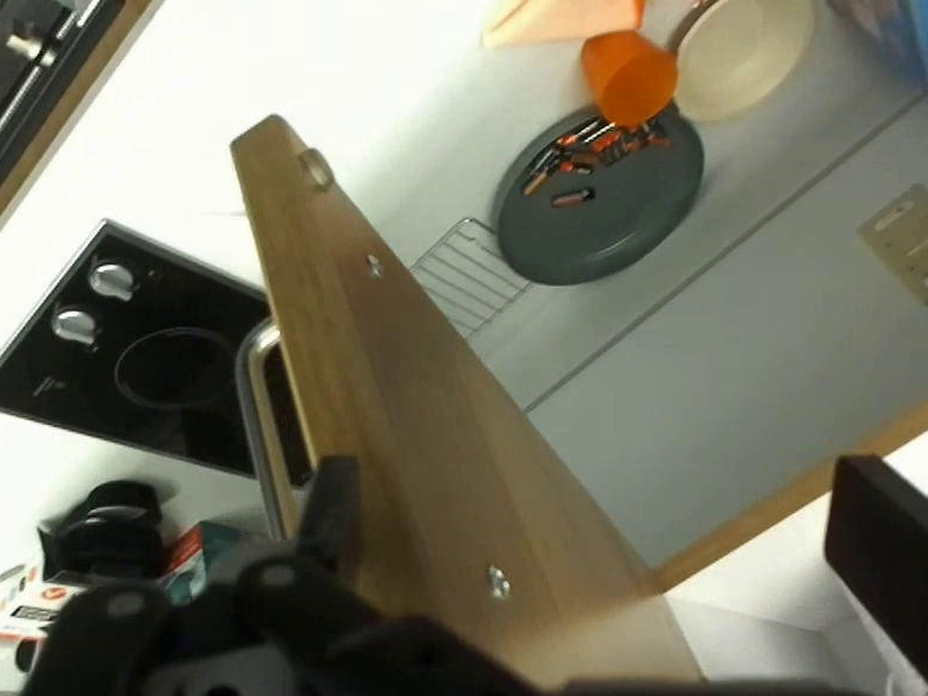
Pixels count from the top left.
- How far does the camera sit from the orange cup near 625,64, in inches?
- 31.7 inches
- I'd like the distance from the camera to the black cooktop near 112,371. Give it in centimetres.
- 100.6 centimetres
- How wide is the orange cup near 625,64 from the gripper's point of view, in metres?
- 0.082 metres
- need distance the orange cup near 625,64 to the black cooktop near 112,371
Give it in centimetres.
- 65.0 centimetres
